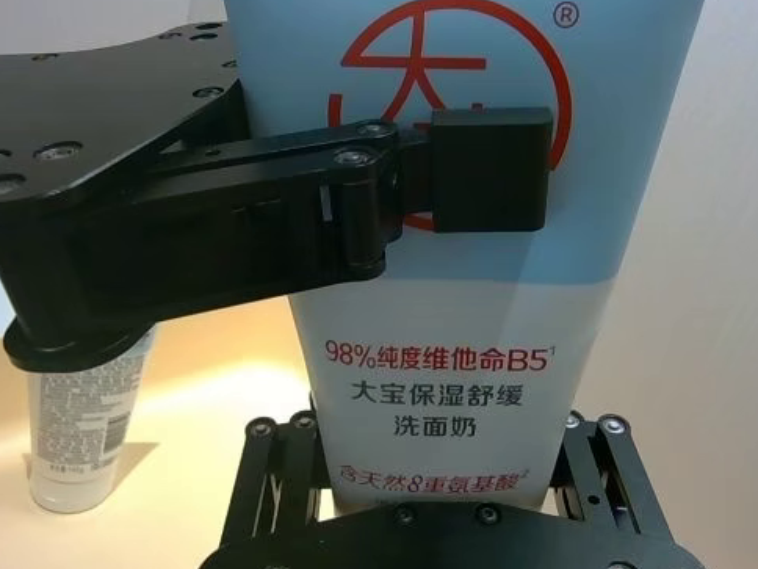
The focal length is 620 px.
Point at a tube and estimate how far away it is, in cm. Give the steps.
Position in the image: (82, 409)
Opposite edges: (29, 400), (128, 427)
Size in the image = sqrt((128 - 29)^2 + (427 - 400)^2) = 103 px
Actual size ≈ 5.5 cm
Distance from the camera = focal length * actual size / size in the image = 620 * 5.5 / 103 = 33.1 cm
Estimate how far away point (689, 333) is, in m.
0.350
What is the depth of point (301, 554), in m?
0.111
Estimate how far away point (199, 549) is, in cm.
37.5
